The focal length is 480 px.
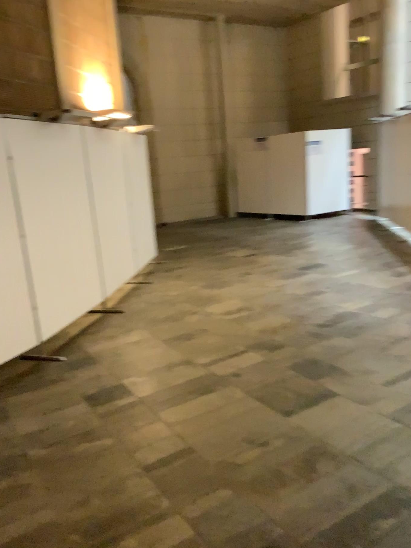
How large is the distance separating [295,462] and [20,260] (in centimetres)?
257

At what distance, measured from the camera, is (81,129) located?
467 centimetres

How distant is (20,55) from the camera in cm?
425

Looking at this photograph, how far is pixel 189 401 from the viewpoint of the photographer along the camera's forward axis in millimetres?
3139

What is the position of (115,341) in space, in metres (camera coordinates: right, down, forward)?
(-0.81, 0.60, 4.30)

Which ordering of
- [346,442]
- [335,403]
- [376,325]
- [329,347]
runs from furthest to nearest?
[376,325]
[329,347]
[335,403]
[346,442]

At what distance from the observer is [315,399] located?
3.04 meters

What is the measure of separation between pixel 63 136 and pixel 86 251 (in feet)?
3.63

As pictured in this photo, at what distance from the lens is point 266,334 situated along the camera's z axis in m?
4.20

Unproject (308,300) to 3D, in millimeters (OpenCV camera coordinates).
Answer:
(1065, 274, 4967)

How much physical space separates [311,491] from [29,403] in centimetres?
197

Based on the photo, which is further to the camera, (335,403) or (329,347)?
(329,347)

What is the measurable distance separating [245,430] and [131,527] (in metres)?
0.89

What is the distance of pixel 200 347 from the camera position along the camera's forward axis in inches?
158

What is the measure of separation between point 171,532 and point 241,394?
1.24 m

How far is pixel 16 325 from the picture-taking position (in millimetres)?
3774

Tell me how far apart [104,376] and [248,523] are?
6.02 ft

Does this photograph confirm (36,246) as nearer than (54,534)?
No

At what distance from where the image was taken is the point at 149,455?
2586 mm

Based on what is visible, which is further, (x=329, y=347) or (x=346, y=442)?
(x=329, y=347)

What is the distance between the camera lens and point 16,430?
2.94m

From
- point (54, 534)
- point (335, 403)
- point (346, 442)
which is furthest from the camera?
point (335, 403)

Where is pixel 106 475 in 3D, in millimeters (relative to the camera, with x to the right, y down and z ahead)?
(-504, 1028, 2444)
